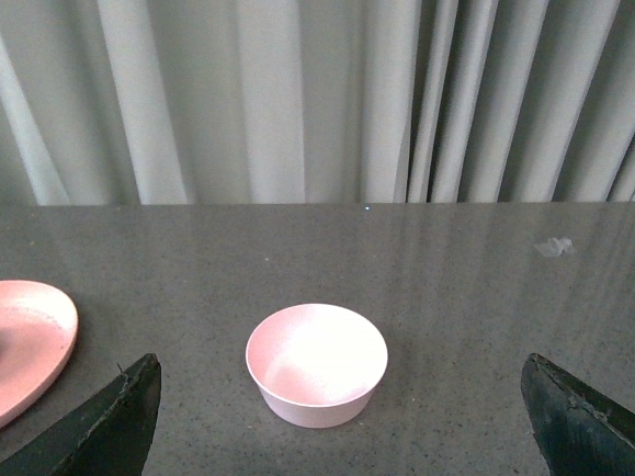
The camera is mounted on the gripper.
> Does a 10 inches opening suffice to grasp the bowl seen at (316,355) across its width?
Yep
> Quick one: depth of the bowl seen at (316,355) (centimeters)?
43.3 centimeters
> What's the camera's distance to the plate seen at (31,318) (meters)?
0.470 meters
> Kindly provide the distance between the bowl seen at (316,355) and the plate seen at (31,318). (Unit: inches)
12.3 inches
